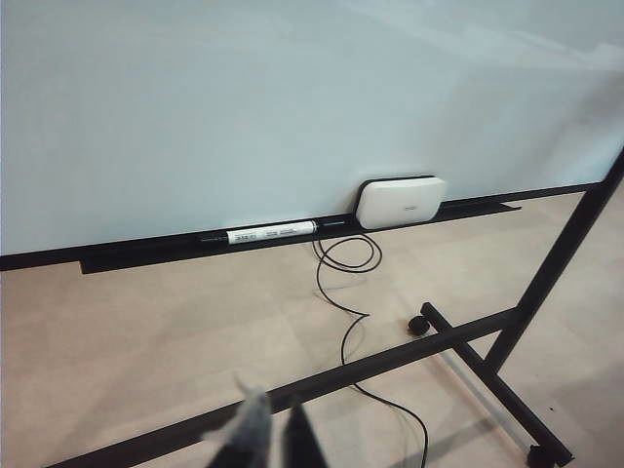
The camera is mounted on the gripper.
The approach-axis offset between the TCP and the whiteboard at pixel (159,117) is 31.4 centimetres.
The off-center distance of the whiteboard from the gripper centerline is 13.1 centimetres left.
